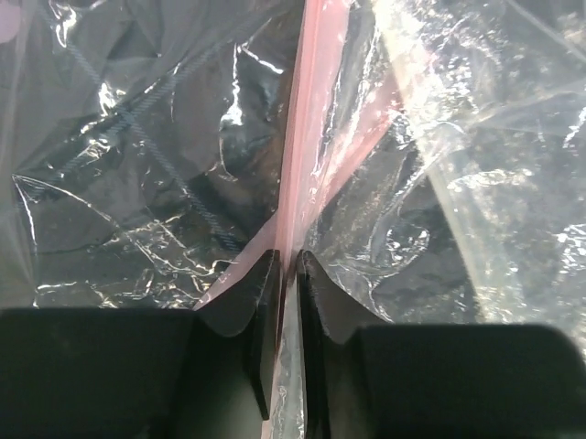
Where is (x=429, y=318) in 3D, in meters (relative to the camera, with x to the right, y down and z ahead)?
(0.059, 0.043, 0.155)

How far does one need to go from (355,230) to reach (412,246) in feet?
0.083

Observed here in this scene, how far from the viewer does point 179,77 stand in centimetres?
14.4

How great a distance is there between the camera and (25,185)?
14.6 centimetres

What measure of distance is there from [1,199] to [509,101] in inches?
8.54

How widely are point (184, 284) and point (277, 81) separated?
0.096 m

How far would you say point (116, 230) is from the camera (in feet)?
0.496

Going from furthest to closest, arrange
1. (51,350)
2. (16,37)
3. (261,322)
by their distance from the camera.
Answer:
(16,37) → (261,322) → (51,350)

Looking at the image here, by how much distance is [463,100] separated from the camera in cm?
14.9

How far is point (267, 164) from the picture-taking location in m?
0.152

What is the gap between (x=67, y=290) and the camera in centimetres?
15.3

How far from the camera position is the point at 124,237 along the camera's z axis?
0.498 ft

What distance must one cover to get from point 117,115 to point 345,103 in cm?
9.3

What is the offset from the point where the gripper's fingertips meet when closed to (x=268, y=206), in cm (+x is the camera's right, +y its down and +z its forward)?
(-0.8, -2.3, 0.5)

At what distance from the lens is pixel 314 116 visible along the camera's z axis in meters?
0.148

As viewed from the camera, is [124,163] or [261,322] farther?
[124,163]

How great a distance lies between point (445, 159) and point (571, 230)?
6.4 centimetres

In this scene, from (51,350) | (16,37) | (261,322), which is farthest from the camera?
(16,37)

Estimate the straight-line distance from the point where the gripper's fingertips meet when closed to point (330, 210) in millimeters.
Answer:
29

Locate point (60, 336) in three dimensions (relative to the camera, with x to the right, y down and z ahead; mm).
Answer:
(-21, 11, 33)

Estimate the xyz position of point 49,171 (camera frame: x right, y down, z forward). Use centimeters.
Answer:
(-10.1, -2.0, 14.6)

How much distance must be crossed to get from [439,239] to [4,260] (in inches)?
7.28

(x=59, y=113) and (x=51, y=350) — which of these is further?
(x=59, y=113)

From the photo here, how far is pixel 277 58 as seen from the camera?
0.480ft

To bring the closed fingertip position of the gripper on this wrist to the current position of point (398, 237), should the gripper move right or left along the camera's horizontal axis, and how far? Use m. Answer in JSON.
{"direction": "right", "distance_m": 0.047}

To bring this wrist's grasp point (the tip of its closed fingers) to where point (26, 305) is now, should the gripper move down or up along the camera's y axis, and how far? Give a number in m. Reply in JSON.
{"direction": "down", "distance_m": 0.019}

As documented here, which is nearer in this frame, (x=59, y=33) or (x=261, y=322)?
(x=261, y=322)
